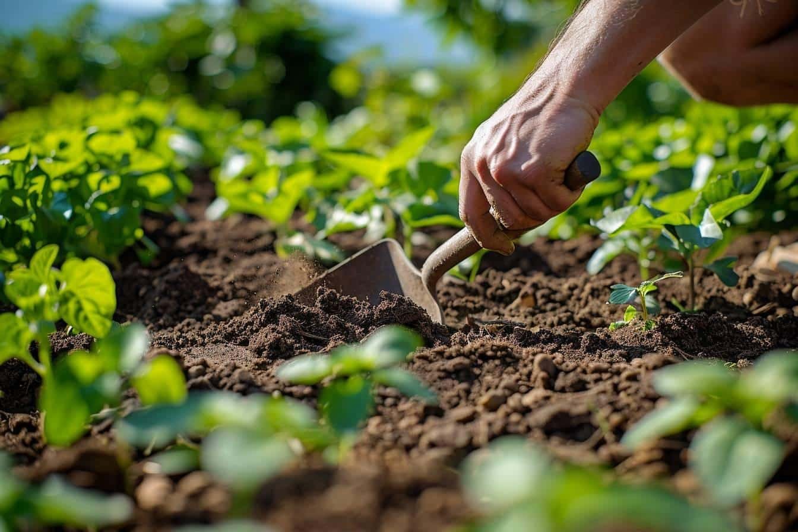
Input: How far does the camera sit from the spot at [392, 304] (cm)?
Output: 83.2 cm.
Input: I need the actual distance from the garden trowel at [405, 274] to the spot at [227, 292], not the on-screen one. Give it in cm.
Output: 16.6 cm.
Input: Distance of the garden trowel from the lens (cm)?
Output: 94.1 cm.
